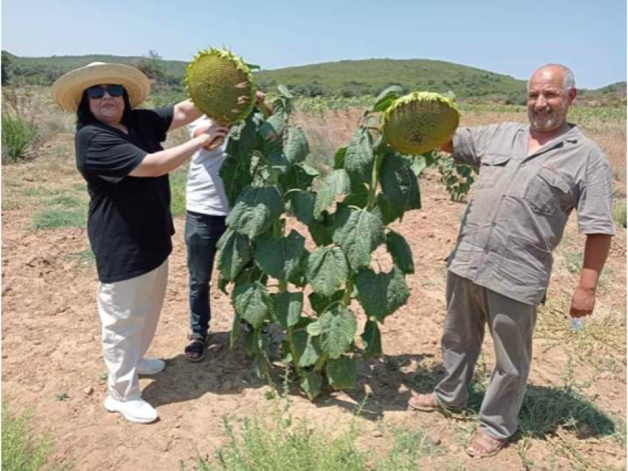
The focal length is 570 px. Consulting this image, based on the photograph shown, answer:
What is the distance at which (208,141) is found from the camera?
2348 mm

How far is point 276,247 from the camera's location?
99.7 inches

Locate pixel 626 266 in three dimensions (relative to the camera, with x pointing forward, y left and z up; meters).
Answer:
(5.60, -3.08, -0.31)

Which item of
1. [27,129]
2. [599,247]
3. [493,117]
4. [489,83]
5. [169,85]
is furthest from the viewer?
[489,83]

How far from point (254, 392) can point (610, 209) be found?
1.90m

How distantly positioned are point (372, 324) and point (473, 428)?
0.73 metres

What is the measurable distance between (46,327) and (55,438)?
49.6 inches

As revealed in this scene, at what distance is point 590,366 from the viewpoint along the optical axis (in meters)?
3.62

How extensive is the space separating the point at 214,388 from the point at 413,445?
1.14 m

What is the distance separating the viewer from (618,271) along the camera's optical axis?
17.9ft

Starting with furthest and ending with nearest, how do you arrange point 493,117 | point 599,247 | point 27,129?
point 493,117 → point 27,129 → point 599,247

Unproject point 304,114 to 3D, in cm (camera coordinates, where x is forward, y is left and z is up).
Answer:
(1425, 24, 304)

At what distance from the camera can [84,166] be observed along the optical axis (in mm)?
2482

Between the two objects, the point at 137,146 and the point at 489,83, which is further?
the point at 489,83

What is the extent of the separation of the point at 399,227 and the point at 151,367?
11.9ft

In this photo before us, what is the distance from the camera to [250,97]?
213cm

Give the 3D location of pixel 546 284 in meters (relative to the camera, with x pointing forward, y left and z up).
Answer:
(2.41, -0.99, -0.21)

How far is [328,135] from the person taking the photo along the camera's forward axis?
10.0m

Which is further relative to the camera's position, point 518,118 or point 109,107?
point 518,118

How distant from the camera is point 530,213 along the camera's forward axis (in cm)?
233

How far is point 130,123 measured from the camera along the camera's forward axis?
272cm

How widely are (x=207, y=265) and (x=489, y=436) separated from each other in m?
1.71

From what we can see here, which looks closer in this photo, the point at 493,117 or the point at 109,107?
the point at 109,107
